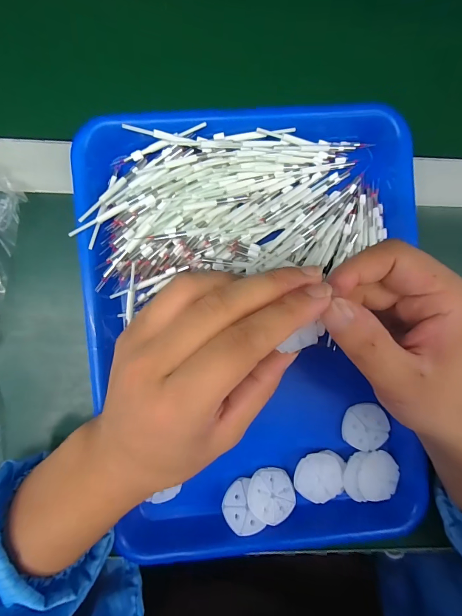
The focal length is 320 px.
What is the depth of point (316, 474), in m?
0.253
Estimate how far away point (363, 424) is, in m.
0.262
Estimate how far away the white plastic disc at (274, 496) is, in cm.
25.5
